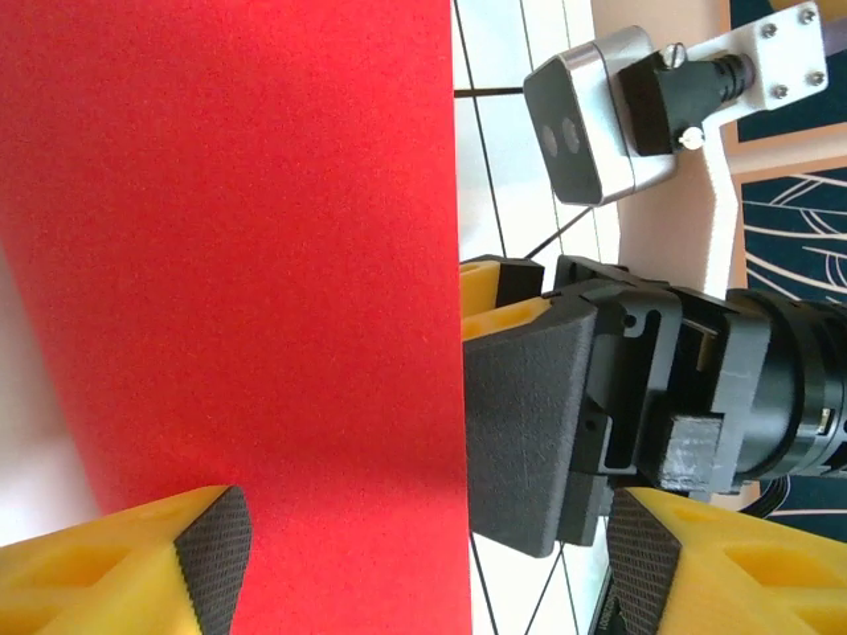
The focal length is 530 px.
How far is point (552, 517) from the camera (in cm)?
12.1
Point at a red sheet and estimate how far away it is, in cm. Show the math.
Location: (228, 192)
Opposite edges: (33, 323), (456, 310)
Size in pixels = √((456 - 33)² + (323 - 310)²) = 423 px
Real size ≈ 6.9 cm
Distance = focal length × real size / size in pixels = 530 × 6.9 / 423 = 8.6 cm
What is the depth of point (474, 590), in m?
0.26
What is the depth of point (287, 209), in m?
0.08
